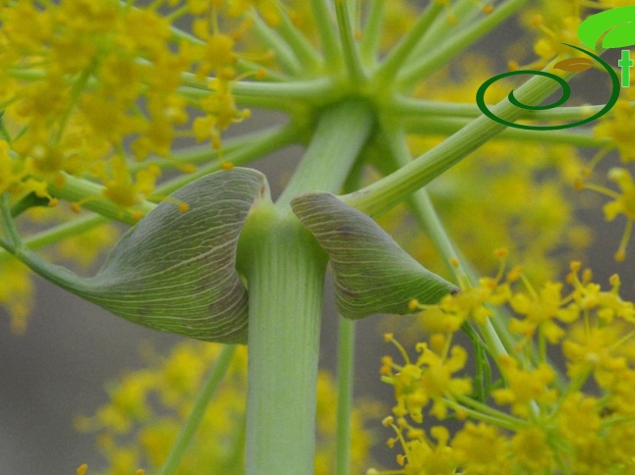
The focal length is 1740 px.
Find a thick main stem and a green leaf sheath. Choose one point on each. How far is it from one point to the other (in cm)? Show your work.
Thick main stem: at (282, 364), depth ≈ 16.2 cm
Green leaf sheath: at (366, 260), depth ≈ 16.3 cm
Offset in the image plane ≈ 1.2 cm
Depth offset = 16.3 - 16.2 = 0.1 cm
Total distance = √(offset in the image plane² + depth offset²) = √(1.2² + 0.1²) = 1.2 cm
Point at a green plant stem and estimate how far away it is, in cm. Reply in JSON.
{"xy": [444, 154], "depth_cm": 16.1}
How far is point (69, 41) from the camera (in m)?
0.149
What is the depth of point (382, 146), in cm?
19.9
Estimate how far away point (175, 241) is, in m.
0.165
